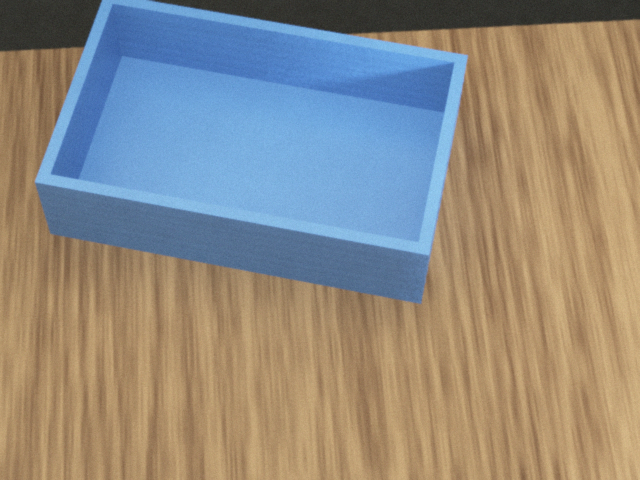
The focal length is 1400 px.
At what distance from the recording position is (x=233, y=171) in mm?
458

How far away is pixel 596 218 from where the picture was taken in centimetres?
45.4

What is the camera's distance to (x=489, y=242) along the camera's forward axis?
0.45 meters

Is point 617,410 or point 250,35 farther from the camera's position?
point 250,35

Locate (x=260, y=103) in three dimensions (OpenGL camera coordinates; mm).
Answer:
(-20, 46, -472)

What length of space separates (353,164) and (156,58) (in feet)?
0.26

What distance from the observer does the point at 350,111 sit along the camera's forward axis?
470 millimetres

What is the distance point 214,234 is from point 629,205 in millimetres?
137

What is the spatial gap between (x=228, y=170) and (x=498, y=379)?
4.40 inches

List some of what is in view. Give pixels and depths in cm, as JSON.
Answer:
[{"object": "tray", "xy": [255, 147], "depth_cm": 46.3}]

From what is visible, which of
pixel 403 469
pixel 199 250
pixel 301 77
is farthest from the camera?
pixel 301 77

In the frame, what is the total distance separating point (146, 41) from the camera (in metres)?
0.47

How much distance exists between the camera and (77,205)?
1.406ft

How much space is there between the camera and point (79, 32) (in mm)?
622

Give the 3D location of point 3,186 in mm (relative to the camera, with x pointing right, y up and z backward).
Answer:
(-104, 18, -457)

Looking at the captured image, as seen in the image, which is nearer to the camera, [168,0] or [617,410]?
[617,410]

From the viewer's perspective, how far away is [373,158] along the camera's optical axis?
46.1 centimetres

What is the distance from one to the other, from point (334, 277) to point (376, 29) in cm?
22.9
